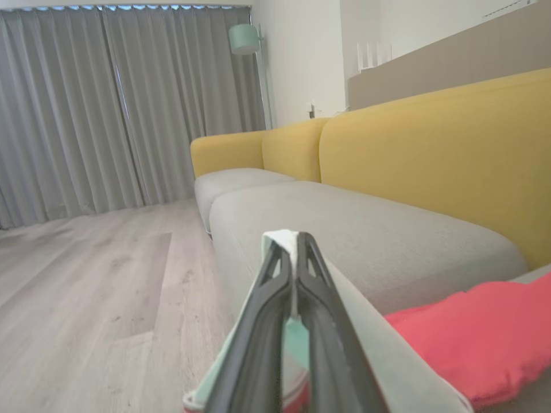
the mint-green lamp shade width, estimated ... 0.31 m
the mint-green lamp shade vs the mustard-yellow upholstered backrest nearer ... the mustard-yellow upholstered backrest
